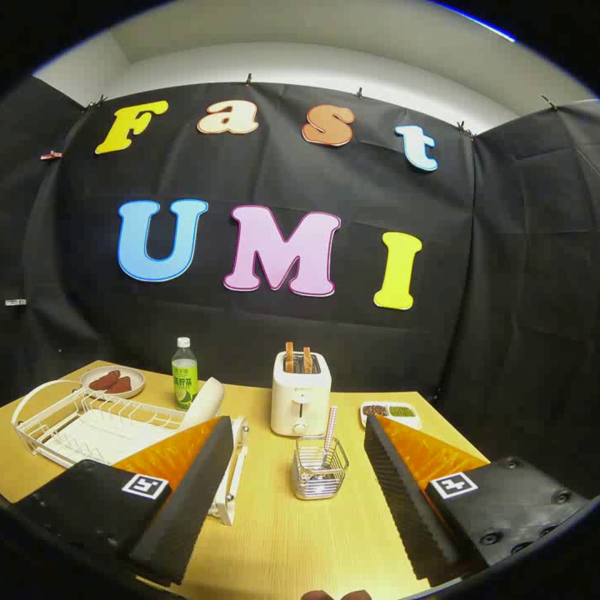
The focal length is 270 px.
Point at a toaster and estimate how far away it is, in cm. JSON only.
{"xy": [299, 388], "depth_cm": 51.0}
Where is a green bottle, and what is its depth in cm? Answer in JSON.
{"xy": [184, 363], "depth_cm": 55.4}
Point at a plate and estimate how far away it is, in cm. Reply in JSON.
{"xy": [95, 373], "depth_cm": 61.3}
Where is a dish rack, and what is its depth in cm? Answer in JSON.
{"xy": [95, 426], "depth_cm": 39.8}
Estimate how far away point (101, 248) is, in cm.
72.0
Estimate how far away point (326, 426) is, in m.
0.546
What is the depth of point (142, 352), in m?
0.801
